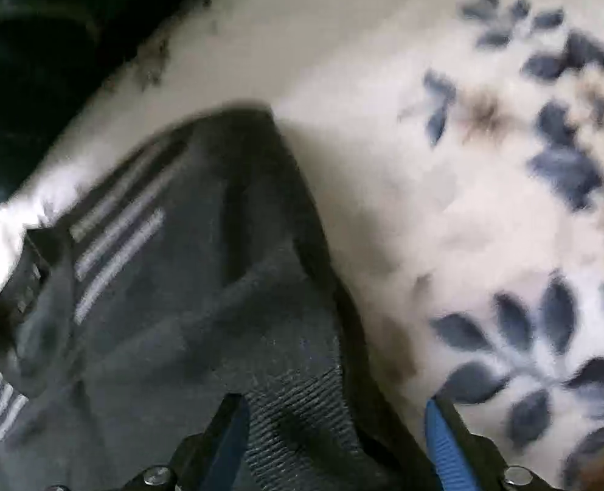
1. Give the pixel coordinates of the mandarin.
not in frame
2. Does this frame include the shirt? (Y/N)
Y
